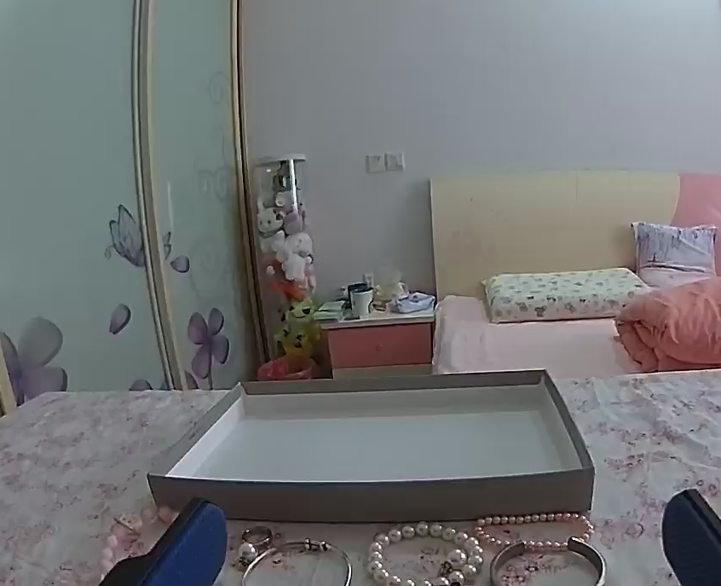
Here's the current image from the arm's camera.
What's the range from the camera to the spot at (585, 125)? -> The depth is 2.2 m.
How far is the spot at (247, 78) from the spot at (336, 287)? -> Around 1.1 m, point to point.
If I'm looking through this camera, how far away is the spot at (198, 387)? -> Looks like 1.9 m.
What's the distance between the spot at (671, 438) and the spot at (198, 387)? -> Just about 1.8 m.
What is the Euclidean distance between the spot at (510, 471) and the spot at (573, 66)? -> Roughly 2.3 m in a straight line.
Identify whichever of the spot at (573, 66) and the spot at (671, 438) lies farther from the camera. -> the spot at (573, 66)
